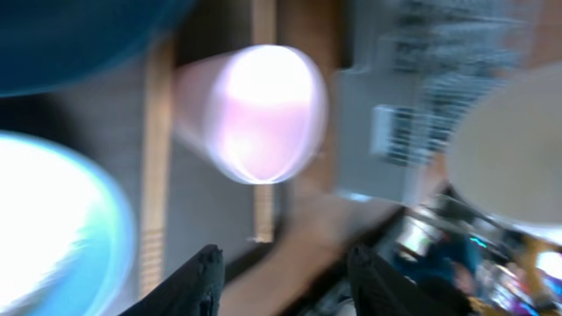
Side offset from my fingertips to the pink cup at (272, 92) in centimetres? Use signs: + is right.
-0.5
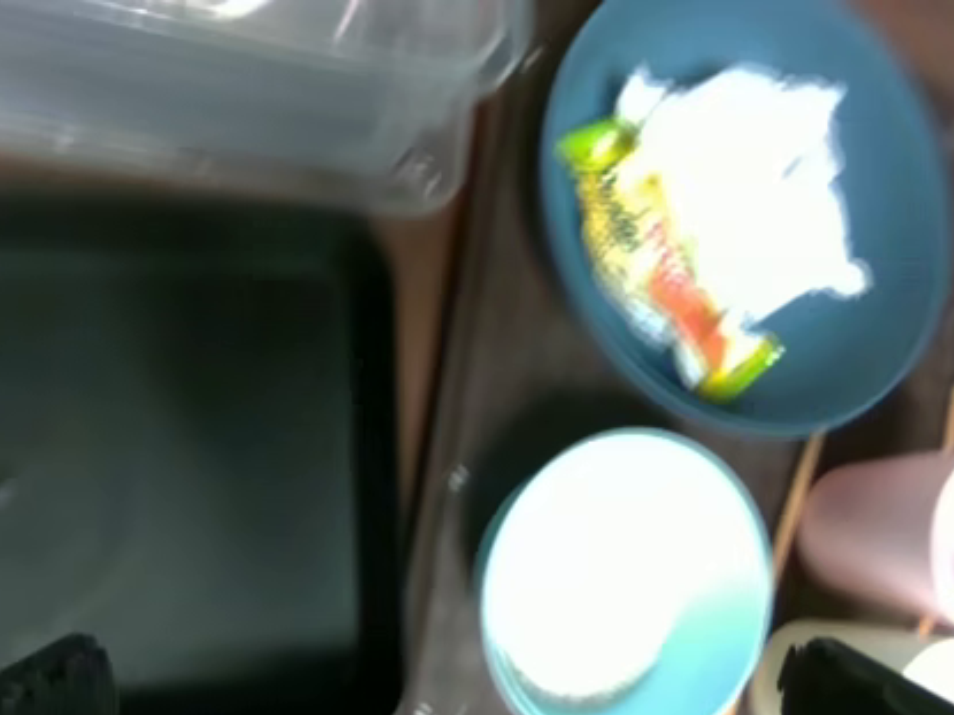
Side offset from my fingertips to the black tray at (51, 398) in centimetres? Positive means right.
-13.9
